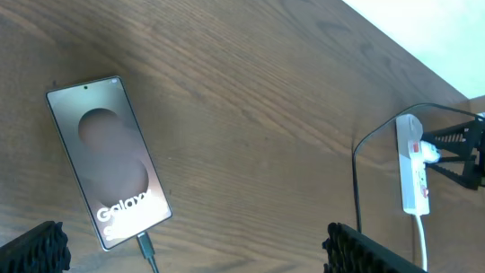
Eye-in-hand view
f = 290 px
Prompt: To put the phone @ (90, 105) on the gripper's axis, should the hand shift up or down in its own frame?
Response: down

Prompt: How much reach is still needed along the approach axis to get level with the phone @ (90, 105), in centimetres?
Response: 20.2

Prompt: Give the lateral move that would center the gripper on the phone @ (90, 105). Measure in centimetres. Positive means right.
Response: -11.3

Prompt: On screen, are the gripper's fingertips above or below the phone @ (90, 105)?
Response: below

